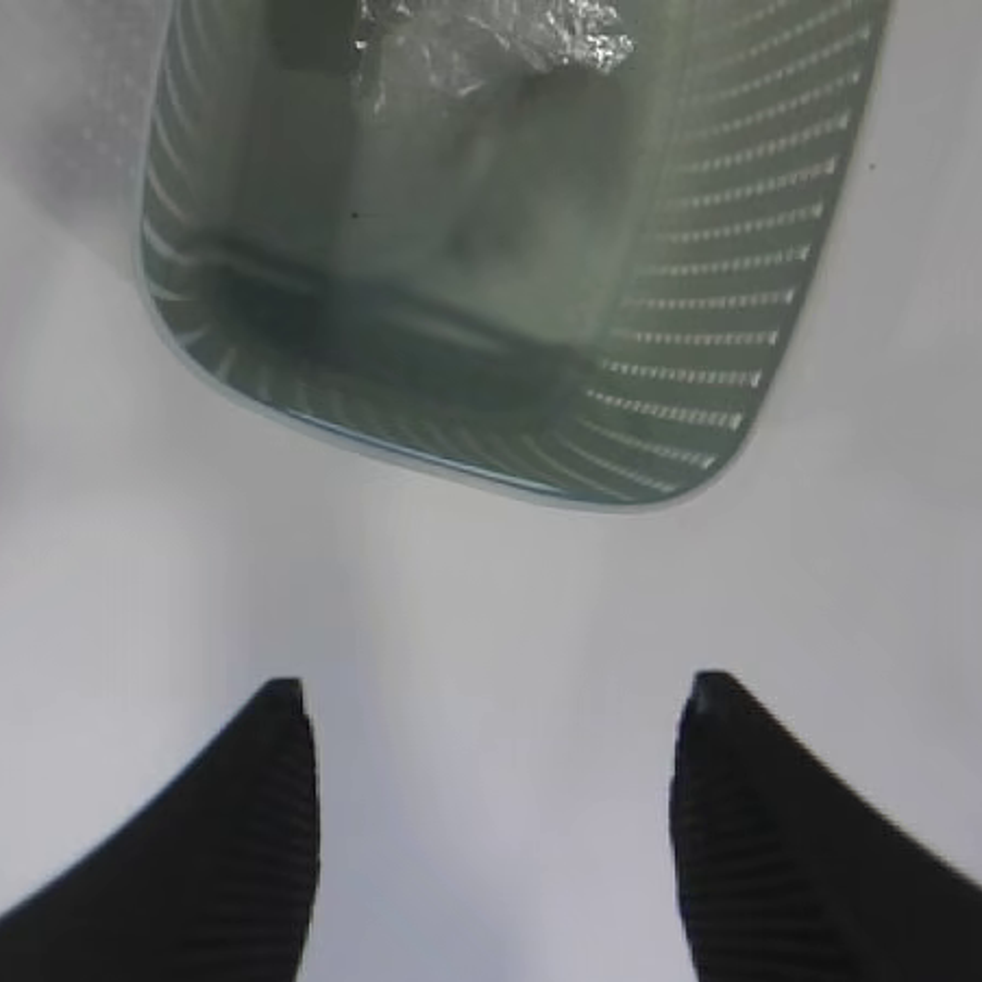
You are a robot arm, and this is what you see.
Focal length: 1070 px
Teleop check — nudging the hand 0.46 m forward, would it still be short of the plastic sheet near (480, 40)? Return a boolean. false
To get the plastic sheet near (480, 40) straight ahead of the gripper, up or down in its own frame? up
